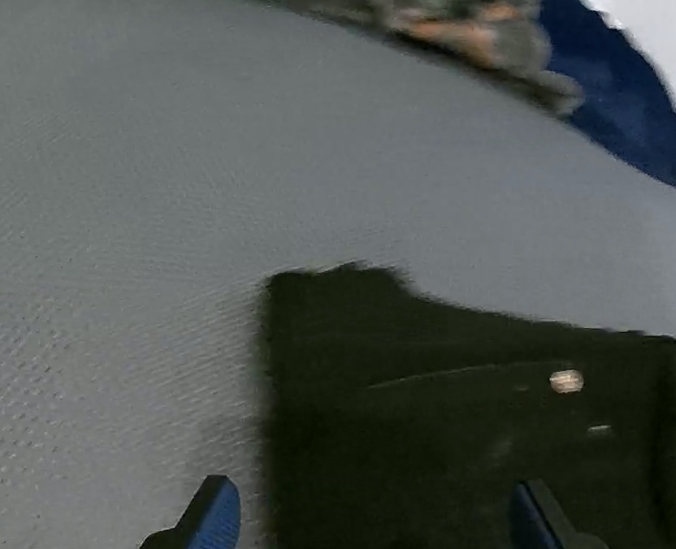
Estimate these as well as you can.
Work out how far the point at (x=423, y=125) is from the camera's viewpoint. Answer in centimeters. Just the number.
36.3
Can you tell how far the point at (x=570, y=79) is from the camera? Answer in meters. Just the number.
0.433
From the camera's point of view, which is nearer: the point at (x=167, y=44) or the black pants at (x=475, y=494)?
black pants at (x=475, y=494)
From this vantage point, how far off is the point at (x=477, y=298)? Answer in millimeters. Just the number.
276
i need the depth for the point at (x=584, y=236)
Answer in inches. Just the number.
14.3
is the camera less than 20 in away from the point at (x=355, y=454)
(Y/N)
Y
